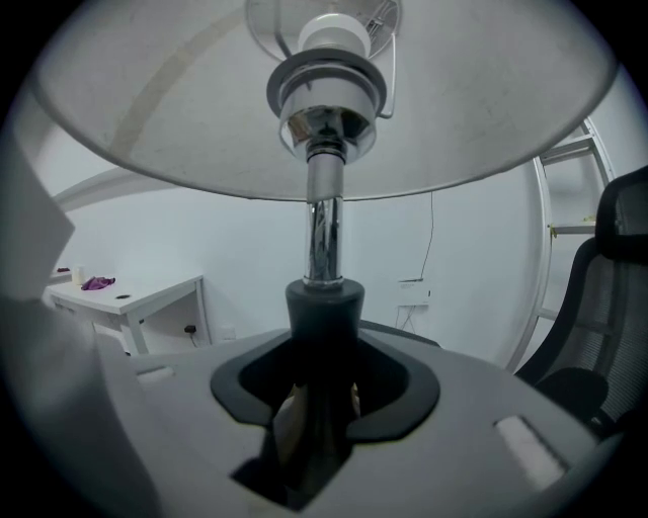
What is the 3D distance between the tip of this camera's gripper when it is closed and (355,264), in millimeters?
904

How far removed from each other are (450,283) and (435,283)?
11.9cm

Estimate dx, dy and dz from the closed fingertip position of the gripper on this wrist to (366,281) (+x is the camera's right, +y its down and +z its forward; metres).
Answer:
(0.269, 0.122, 0.897)

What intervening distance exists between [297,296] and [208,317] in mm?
1064

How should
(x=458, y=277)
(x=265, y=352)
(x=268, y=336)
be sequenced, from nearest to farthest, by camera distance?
(x=265, y=352)
(x=268, y=336)
(x=458, y=277)

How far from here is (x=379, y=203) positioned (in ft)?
3.234

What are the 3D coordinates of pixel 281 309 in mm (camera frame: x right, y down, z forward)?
(-282, 334, 906)

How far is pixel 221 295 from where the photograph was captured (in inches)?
31.24

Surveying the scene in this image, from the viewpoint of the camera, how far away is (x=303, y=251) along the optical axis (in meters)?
0.928

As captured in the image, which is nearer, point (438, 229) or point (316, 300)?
point (316, 300)

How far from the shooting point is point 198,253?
0.742 m

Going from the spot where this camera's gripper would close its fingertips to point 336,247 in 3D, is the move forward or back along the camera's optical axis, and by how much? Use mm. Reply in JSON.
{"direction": "back", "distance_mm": 23}

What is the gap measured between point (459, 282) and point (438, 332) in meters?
0.433

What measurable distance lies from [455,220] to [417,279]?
520 millimetres

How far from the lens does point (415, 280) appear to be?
40.74 inches

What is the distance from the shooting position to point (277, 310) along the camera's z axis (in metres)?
0.900

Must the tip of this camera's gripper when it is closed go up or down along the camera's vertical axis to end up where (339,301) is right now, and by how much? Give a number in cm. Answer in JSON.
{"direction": "up", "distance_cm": 3.0}

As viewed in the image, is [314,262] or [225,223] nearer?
[314,262]

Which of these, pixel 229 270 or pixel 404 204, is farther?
pixel 404 204

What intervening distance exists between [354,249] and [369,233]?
14.6 centimetres

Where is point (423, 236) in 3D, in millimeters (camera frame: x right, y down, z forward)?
(735, -149, 1047)

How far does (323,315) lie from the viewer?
0.235 feet

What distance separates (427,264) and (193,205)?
1612 mm

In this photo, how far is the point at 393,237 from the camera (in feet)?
3.328

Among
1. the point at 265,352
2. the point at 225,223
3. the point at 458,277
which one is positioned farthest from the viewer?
the point at 458,277

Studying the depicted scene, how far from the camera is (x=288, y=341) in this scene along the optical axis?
0.086m

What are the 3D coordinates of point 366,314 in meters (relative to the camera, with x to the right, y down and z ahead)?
(0.272, 0.408, 1.012)
